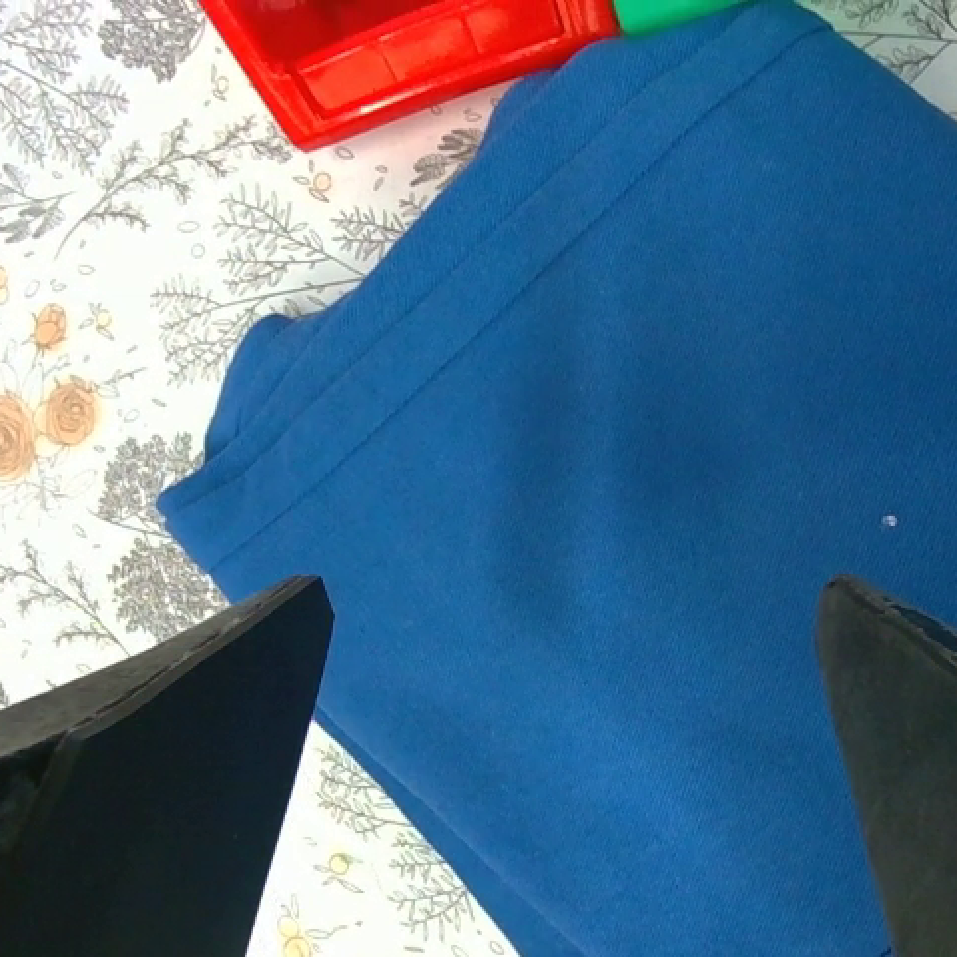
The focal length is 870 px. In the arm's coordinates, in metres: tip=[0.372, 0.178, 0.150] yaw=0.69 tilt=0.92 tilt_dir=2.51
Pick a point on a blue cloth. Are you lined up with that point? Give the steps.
Blue cloth: pixel (742, 357)
Spot straight below the gripper: (689, 553)
Gap right in the picture ≈ 0.016 m
Gap up in the picture ≈ 0.057 m
Picture right, in the arm's axes = (cos(yaw), sin(yaw)) = (cos(0.69), sin(0.69)) = (0.771, 0.637)
Picture up, in the arm's axes = (-sin(yaw), cos(yaw)) = (-0.637, 0.771)
Move = gap right · picture right + gap up · picture up = 0.016 · (0.771, 0.637) + 0.057 · (-0.637, 0.771) = (-0.024, 0.054) m
Goal = tip + move = (0.372, 0.178) + (-0.024, 0.054) = (0.348, 0.232) m
Distance to move = √((-0.024)² + 0.054²) = 0.059 m
Lined up (within 0.02 m)? 0.059 ≥ 0.02, so no
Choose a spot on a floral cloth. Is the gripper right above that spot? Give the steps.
Floral cloth: pixel (26, 210)
Spot straight below the gripper: (689, 553)
Gap right in the picture ≈ -0.297 m
Gap up in the picture ≈ 0.143 m
Picture right, in the arm's axes = (cos(yaw), sin(yaw)) = (cos(0.69), sin(0.69)) = (0.771, 0.637)
Picture up, in the arm's axes = (-sin(yaw), cos(yaw)) = (-0.637, 0.771)
Move = gap right · picture right + gap up · picture up = -0.297 · (0.771, 0.637) + 0.143 · (-0.637, 0.771) = (-0.320, -0.079) m
Goal = tip + move = (0.372, 0.178) + (-0.320, -0.079) = (0.052, 0.099) m
Distance to move = √((-0.320)² + (-0.079)²) = 0.330 m
Lined up (within 0.02 m)? 0.330 ≥ 0.02, so no
